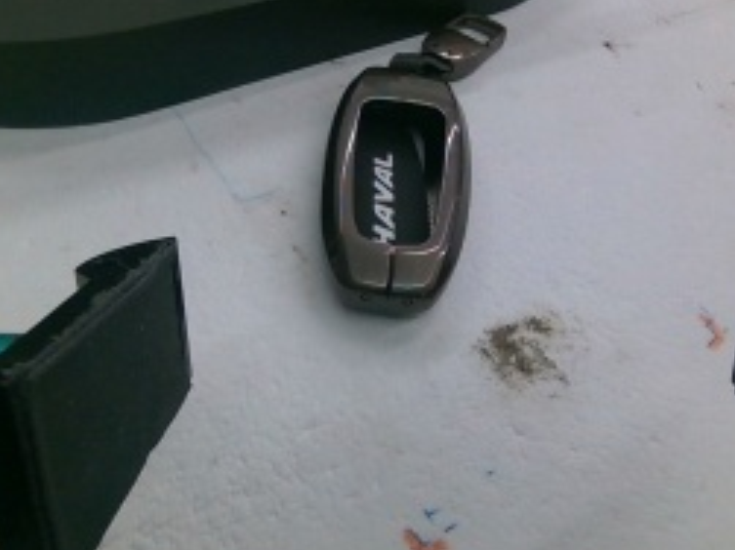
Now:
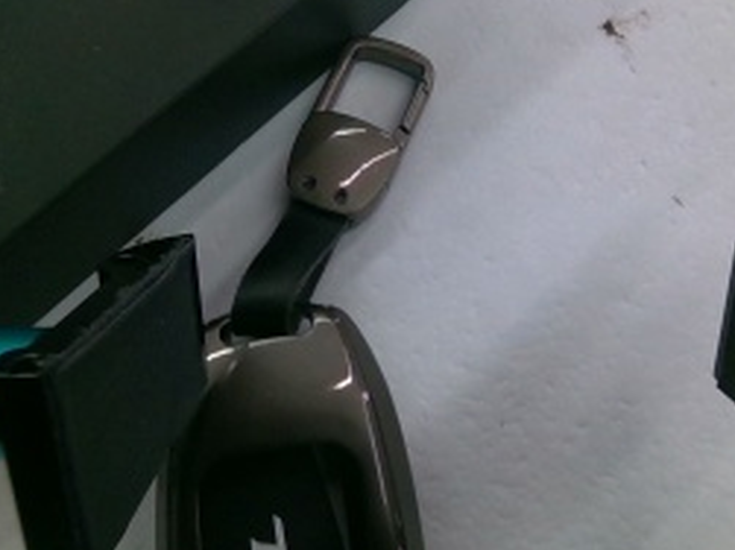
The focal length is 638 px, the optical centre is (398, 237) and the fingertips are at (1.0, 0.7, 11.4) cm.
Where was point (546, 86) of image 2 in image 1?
[564, 57]
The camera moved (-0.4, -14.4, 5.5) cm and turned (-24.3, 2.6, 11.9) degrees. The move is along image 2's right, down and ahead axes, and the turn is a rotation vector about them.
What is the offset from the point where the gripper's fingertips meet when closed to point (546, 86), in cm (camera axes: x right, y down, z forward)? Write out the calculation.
Same point in image 1: (564, 57)
Lens distortion: small
Without the rotation = (564, 57) rotated by (24.3, -2.6, -11.9) degrees = (489, -333)
Parallax in y = -333 − 86 = -419 px
Pixels from centre = -333 − 237 = -570 px
Depth = (focal length × move down − pixels from centre × move ahead) / parallax = (638 × (-14.4) − (-570) × 5.5) / (-419) = (-9187.2 − (-3135)) / (-419) = -6052.2 / (-419) = 14.4 cm
Right of the camera = (x − centre x) × depth / focal length = (546 − 398) × 14.4 / 638 = 3.3 cm
Down from the camera = (y − centre y) × depth / focal length = (86 − 237) × 14.4 / 638 = -3.4 cm
From the fingertips = (right, down, depth) − fingertips = (3.3, -3.4, 14.4) − (1.0, 0.7, 11.4) = (2.3, -4.1, 3.0) cm
Would closing now pinch that exact spot? no
